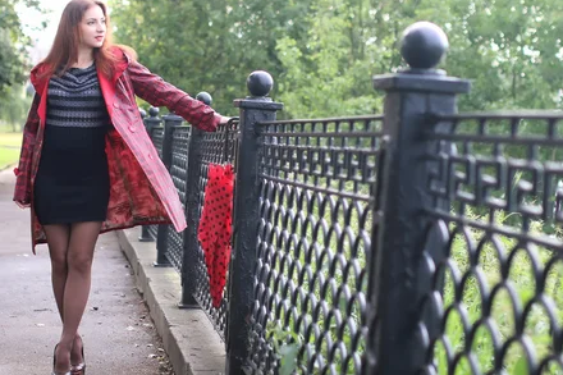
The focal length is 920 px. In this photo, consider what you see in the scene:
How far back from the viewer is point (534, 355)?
1.74 metres

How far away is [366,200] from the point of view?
2.51m

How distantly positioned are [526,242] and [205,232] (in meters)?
3.00

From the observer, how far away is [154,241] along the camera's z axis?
29.2 ft

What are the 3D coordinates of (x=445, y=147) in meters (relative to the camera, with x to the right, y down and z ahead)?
(0.38, -0.09, 2.12)

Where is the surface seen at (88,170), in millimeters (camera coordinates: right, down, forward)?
(-921, -80, 4402)

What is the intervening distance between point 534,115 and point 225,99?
66.1 ft

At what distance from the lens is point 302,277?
10.5ft

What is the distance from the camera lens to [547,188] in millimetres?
1704

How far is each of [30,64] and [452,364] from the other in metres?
22.7

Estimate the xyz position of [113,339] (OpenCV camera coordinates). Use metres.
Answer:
(-1.02, 0.92, 5.56)

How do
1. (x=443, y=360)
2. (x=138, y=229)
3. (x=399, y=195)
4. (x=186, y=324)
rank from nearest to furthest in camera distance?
(x=399, y=195) < (x=443, y=360) < (x=186, y=324) < (x=138, y=229)

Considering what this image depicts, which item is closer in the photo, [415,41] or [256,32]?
[415,41]

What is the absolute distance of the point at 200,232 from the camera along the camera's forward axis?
474 cm

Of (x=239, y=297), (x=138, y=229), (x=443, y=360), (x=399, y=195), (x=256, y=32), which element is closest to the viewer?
(x=399, y=195)

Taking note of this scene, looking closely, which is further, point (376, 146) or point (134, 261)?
point (134, 261)

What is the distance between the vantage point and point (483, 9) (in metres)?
28.7

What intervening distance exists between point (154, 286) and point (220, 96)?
15.5 metres

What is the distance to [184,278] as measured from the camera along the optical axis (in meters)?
5.65

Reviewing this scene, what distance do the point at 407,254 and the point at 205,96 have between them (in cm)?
388

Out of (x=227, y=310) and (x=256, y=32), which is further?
(x=256, y=32)

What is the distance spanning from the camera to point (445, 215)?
2072 mm

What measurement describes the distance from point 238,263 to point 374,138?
1.55m
